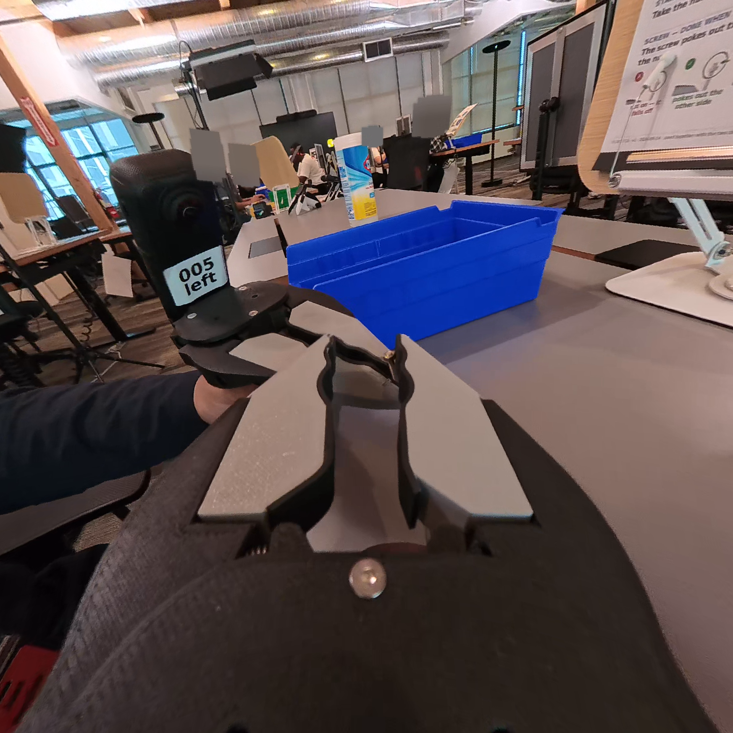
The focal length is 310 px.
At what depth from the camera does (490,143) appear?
12.764 ft

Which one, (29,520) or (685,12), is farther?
(29,520)

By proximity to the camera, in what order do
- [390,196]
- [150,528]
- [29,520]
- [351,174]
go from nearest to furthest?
[150,528]
[29,520]
[351,174]
[390,196]

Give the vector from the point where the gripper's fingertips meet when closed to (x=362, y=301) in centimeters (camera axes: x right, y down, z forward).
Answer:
(-0.4, -4.9, 15.0)

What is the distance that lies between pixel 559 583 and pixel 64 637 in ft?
1.346

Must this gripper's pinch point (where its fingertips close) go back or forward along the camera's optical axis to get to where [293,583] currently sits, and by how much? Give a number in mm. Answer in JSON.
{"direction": "back", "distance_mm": 104}

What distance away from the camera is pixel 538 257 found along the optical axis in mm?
349

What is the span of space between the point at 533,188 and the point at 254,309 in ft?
3.630

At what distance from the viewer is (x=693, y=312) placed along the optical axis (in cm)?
30.0

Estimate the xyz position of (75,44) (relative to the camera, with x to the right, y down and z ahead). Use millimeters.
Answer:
(-3993, -4423, 4224)

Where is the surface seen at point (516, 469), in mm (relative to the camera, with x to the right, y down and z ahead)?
(35, 24, 72)

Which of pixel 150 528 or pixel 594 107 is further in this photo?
pixel 594 107

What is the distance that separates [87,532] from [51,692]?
5.181ft

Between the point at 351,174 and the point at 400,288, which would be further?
the point at 351,174

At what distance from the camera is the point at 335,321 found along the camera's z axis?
0.592 ft

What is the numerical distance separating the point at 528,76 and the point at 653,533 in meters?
1.248

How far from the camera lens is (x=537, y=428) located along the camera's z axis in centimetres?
22.9

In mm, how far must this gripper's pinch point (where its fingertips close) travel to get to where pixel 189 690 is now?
128

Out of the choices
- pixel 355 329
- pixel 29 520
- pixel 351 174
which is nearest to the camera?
pixel 355 329

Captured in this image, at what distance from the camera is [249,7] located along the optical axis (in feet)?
15.236

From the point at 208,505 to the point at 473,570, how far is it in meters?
0.053

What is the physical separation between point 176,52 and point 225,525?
7258mm

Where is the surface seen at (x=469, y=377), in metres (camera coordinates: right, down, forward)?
(0.097, 0.011, 0.291)

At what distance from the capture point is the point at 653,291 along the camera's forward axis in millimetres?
345

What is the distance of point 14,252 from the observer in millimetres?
4078

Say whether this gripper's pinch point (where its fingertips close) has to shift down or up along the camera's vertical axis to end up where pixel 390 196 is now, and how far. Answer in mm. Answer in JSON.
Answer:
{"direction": "up", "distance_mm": 697}

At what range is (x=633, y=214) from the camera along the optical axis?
2.179 m
